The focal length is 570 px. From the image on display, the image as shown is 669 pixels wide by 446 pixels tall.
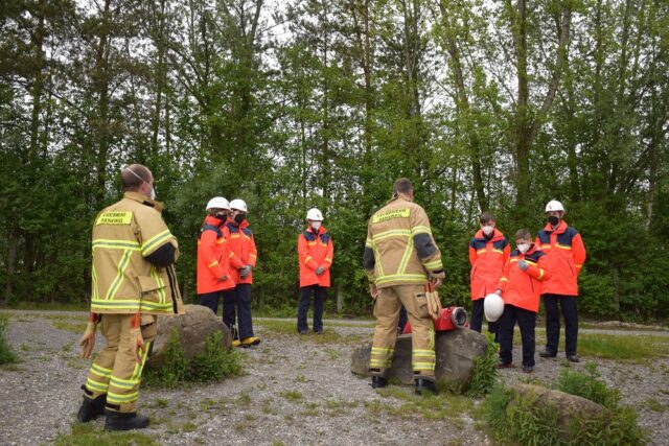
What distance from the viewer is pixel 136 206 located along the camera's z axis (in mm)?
5109

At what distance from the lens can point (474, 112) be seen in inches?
740

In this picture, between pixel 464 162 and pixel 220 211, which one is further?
pixel 464 162

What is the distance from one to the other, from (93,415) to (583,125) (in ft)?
63.5

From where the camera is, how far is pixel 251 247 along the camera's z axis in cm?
952

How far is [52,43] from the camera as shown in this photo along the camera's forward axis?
2047 cm

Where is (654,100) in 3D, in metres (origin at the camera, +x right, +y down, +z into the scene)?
(11.02, -4.21, 19.64)

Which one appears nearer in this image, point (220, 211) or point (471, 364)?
point (471, 364)

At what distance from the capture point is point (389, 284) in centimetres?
645

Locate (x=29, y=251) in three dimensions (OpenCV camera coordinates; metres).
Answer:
(-10.31, 0.95, 19.31)

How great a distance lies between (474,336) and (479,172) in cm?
1529

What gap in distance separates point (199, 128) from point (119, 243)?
1802 centimetres

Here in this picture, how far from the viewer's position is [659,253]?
18.6 metres

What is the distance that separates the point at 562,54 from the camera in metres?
19.8

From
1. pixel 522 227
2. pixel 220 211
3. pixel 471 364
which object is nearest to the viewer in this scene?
pixel 471 364

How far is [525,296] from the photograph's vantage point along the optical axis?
26.0 ft

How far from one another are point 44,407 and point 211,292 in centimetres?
347

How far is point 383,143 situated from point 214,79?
740 centimetres

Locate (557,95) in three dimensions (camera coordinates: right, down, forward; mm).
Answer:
(8313, -4750, 21266)

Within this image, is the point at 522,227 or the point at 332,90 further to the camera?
the point at 332,90

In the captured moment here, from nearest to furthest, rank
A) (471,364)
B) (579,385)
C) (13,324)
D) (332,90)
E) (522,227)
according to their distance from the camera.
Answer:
(579,385)
(471,364)
(13,324)
(522,227)
(332,90)

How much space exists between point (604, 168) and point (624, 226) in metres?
2.76

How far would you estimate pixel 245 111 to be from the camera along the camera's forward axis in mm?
22312
